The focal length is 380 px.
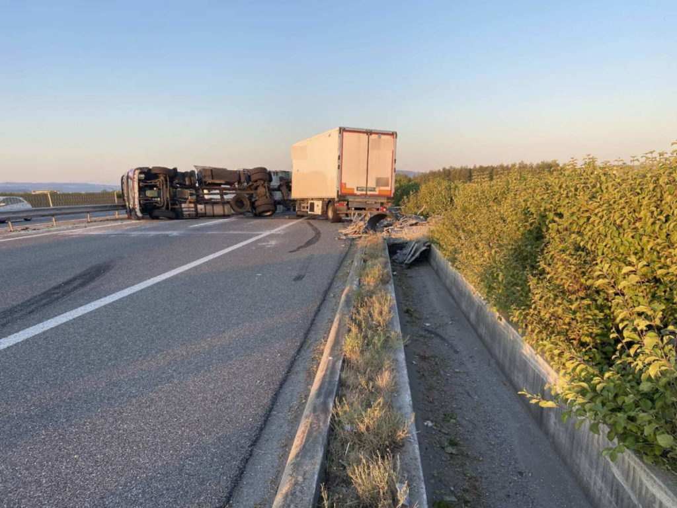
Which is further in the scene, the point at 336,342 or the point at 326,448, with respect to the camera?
the point at 336,342

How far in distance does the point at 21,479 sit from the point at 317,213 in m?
15.6

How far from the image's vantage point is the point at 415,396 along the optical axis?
145 inches

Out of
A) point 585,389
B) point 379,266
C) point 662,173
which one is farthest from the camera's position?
point 379,266

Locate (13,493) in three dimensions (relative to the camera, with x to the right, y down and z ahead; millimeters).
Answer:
(-1852, 1366, 2170)

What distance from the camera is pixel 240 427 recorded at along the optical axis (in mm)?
2801

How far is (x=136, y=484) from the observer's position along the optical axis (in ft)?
7.34

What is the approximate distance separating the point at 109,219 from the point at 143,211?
9.55 feet

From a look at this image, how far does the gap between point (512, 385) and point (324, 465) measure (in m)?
2.50

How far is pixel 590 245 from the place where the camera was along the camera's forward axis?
303 cm

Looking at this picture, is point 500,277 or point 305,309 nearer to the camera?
point 500,277

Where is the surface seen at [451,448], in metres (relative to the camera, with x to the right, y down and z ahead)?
(0.90, 1.53, 3.01)

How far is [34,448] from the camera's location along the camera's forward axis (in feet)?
8.34

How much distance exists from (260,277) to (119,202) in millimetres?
33485

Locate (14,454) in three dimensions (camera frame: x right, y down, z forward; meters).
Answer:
(-2.11, 1.31, 2.48)

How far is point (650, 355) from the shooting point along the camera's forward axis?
6.70 feet

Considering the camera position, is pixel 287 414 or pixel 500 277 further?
pixel 500 277

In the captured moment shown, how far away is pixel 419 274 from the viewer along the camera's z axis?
8984mm

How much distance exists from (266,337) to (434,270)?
18.6 feet

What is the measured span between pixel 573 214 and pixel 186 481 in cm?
360

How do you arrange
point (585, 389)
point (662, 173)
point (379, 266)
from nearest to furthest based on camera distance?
point (585, 389)
point (662, 173)
point (379, 266)

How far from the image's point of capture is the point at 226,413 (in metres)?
2.96

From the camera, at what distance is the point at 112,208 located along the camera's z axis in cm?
2030
